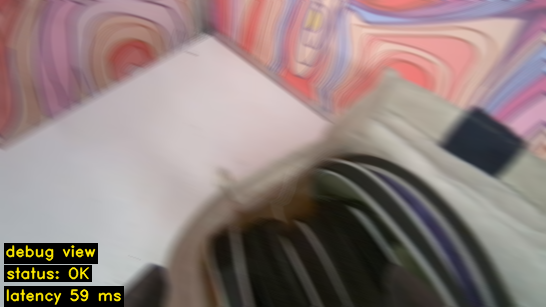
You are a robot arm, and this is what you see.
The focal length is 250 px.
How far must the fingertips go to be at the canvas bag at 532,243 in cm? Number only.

18.1

